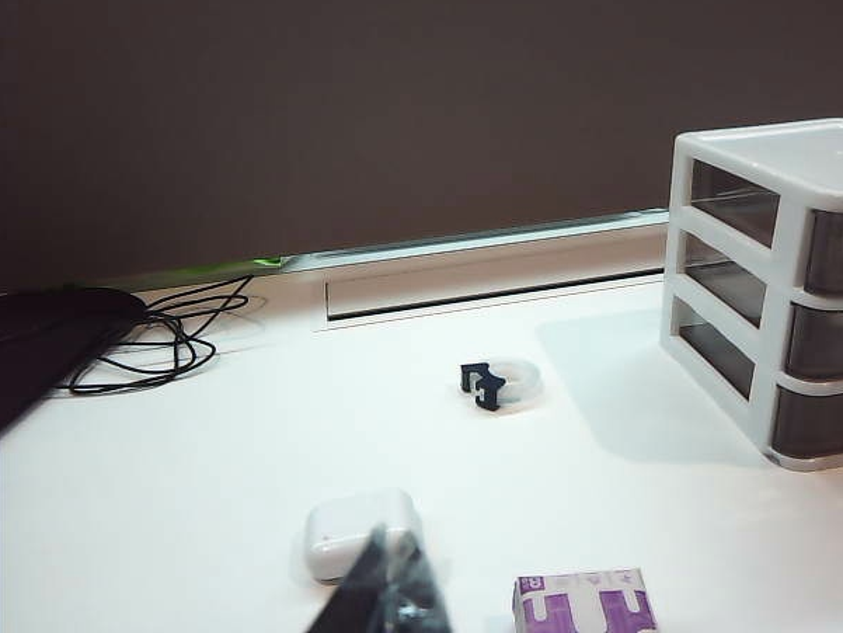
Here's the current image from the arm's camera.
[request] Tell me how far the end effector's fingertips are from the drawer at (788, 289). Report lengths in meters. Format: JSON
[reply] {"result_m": 0.301}
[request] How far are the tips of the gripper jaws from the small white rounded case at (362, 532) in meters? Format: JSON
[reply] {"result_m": 0.230}
